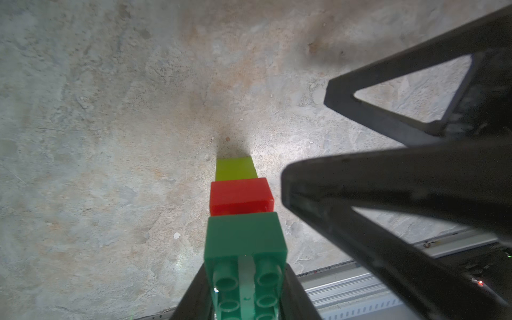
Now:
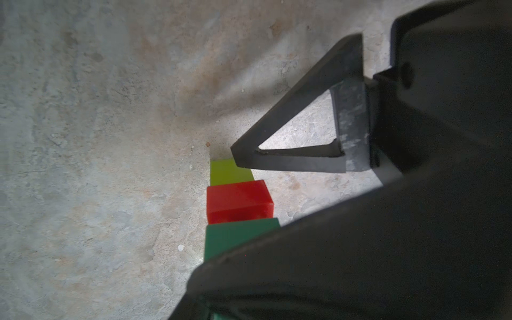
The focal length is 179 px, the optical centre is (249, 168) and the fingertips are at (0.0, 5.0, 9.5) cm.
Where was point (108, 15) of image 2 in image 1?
[166, 0]
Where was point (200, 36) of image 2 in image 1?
[244, 37]
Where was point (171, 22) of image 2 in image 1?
[221, 18]
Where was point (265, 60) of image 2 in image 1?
[298, 73]
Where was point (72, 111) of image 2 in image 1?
[107, 78]
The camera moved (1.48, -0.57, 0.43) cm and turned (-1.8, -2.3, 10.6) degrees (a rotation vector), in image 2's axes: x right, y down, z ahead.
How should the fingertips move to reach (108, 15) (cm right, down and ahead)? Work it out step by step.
Same point in image 1: (166, 0)
Lens distortion: small
With the camera's turn undone = (166, 0) rotated by (1.8, 2.3, -10.6) degrees = (142, 11)
Parallax in x = 142 - 108 = 34 px
Pixels from centre = 142 - 249 = -107 px
Depth = (focal length * move right - pixels from centre * move ahead) / parallax = (179 * 1.48 - (-107) * 0.43) / 34 = (264.92 - (-46.01)) / 34 = 310.93 / 34 = 9.1 cm
Right of the camera: about -7.1 cm
Down from the camera: about -7.3 cm
Offset = (right, down, depth) - fingertips = (-7.1, -7.3, 9.1) - (0.0, 5.0, 9.5) = (-7.1, -12.3, -0.4) cm
Between the fingers? no
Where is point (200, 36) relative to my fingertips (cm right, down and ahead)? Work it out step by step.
Same point in image 1: (244, 37)
Lens distortion: small
With the camera's turn undone = (244, 37) rotated by (1.8, 2.3, -10.6) degrees = (226, 31)
Parallax in x = 226 - 200 = 26 px
Pixels from centre = 226 - 249 = -23 px
Depth = (focal length * move right - pixels from centre * move ahead) / parallax = (179 * 1.48 - (-23) * 0.43) / 26 = (264.92 - (-9.89)) / 26 = 274.81 / 26 = 10.6 cm
Right of the camera: about -2.9 cm
Down from the camera: about -7.3 cm
Offset = (right, down, depth) - fingertips = (-2.9, -7.3, 10.6) - (0.0, 5.0, 9.5) = (-2.9, -12.3, 1.1) cm
Between the fingers? no
